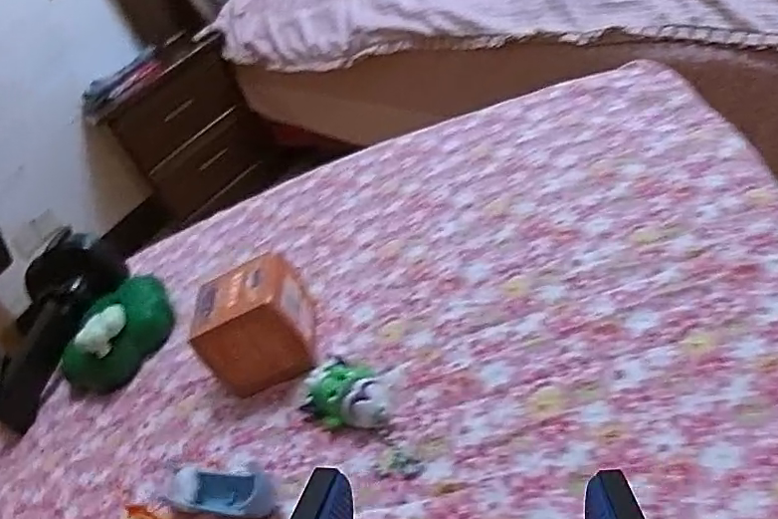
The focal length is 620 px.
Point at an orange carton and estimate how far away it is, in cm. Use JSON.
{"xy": [252, 333], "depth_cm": 26.4}
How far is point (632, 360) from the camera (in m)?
0.22
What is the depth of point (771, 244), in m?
0.23
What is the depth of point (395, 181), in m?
0.38
